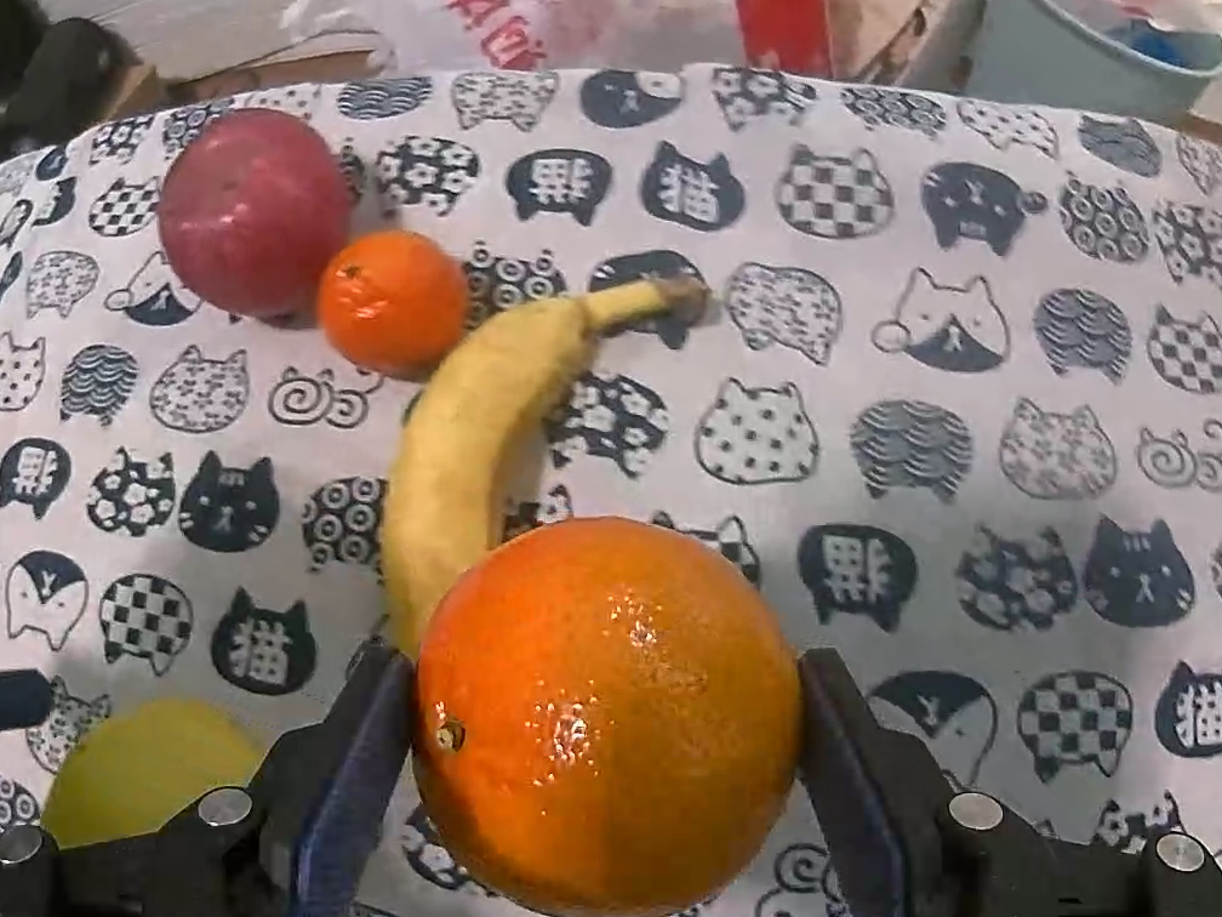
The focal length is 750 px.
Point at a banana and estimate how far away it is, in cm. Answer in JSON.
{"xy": [520, 360], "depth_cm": 22.0}
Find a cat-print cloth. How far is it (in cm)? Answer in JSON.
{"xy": [1005, 410], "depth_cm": 22.4}
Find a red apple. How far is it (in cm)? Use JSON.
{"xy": [257, 203], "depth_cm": 20.9}
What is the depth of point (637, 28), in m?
0.523
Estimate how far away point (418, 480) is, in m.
0.203
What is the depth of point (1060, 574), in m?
0.201
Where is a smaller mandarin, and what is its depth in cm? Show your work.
Position in the image: (392, 306)
Endpoints: (342, 353), (444, 251)
Apparent span = √((444 - 342)² + (353 - 251)²) = 144 px
Actual span ≈ 4.5 cm
Depth = focal length · actual span / apparent span = 750 · 4.5 / 144 = 23.4 cm
